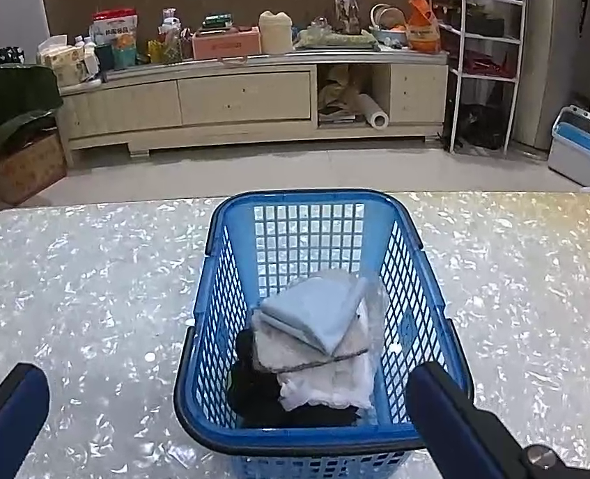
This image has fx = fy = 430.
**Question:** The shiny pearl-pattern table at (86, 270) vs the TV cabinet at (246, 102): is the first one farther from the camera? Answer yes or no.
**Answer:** No

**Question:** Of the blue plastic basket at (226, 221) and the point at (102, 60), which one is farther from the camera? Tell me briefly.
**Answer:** That's the point at (102, 60).

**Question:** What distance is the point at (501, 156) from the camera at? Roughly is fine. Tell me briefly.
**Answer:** About 175 centimetres from the camera.

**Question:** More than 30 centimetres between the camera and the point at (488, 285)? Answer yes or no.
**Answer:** Yes

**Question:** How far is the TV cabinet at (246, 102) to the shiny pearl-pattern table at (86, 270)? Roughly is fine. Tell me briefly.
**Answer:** Looks like 128 centimetres.

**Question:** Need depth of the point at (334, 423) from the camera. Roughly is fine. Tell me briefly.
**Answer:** It's 26 centimetres away.

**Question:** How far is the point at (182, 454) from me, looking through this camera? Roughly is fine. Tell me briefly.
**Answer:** 31 centimetres from the camera.

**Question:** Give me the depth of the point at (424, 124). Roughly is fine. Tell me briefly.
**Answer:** It's 176 centimetres away.

